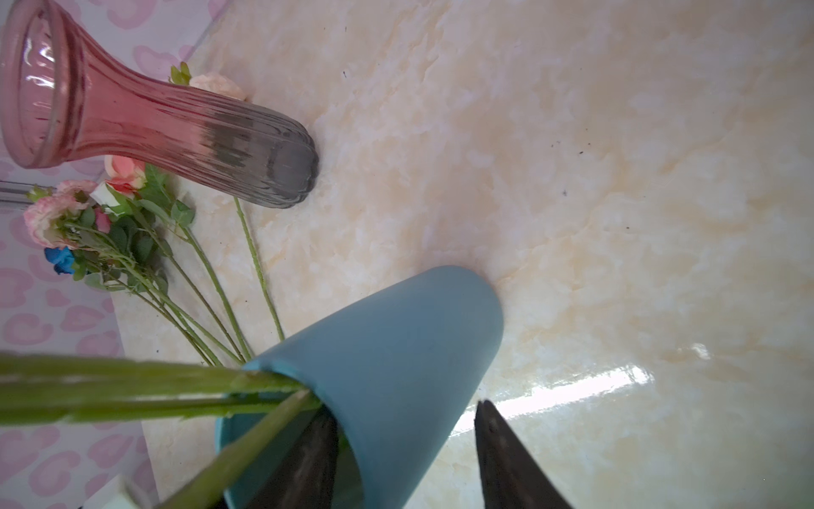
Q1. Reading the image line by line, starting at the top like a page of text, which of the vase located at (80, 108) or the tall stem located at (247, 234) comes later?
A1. the tall stem

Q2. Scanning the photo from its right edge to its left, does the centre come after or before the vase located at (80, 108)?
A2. before

